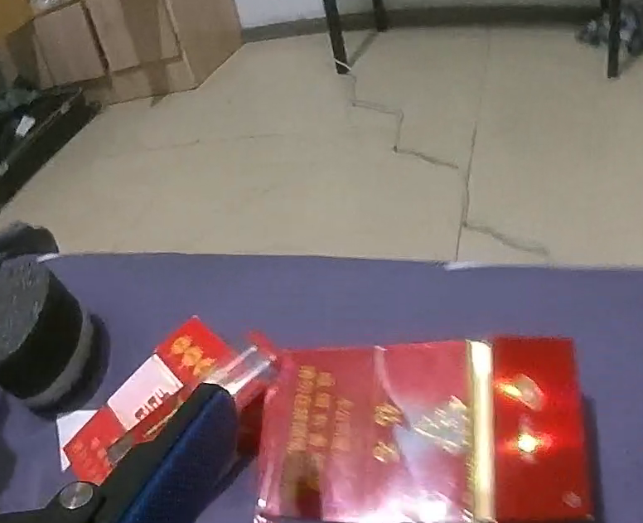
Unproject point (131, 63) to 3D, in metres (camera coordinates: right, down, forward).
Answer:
(-0.810, -0.776, 1.920)

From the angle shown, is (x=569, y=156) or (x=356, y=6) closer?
(x=569, y=156)

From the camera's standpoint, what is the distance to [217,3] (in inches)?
76.89

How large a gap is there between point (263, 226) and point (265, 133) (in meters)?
0.442

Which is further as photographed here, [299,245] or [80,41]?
[80,41]

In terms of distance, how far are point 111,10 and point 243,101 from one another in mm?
713

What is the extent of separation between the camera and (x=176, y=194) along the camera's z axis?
1383 millimetres

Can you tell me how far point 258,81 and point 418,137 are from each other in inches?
31.11

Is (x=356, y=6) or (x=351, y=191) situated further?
(x=356, y=6)

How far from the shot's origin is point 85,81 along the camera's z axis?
2029mm

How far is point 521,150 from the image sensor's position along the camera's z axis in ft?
3.847

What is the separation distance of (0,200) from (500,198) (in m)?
1.749

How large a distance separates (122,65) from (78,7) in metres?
0.327

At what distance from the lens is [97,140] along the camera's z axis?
1.846 metres

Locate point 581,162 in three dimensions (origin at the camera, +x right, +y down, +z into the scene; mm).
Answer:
(599, -232, 1091)

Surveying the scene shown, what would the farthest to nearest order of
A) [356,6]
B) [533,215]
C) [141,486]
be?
1. [356,6]
2. [533,215]
3. [141,486]

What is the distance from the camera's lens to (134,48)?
1.869 metres

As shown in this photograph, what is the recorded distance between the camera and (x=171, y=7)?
1701mm

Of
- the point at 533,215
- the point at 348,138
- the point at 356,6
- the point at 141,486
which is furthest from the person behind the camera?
the point at 356,6

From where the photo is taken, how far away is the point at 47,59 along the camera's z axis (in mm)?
1978

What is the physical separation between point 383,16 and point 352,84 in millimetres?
516

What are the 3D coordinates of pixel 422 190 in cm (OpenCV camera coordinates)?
(22.4, -16.0, 114.7)

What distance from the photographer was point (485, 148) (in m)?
1.211
